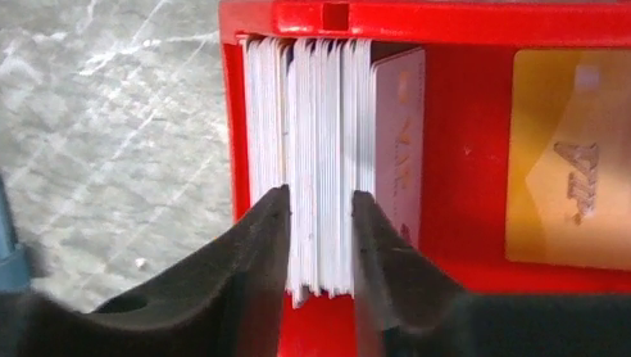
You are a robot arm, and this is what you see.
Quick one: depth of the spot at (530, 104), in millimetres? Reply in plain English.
In this image, the depth of the spot at (530, 104) is roughly 203 mm.
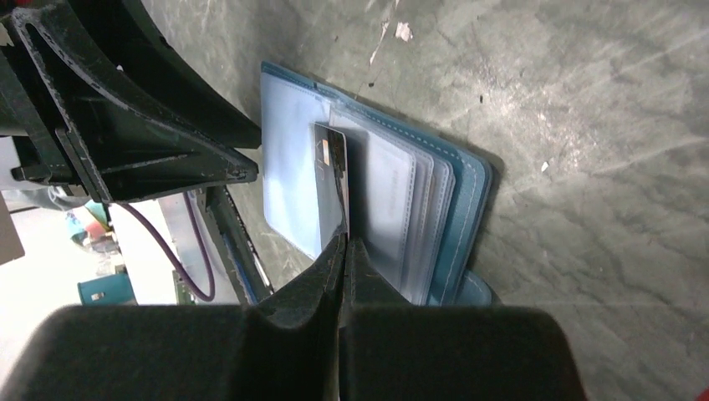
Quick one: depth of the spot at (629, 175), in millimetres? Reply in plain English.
In this image, the depth of the spot at (629, 175) is roughly 83 mm.
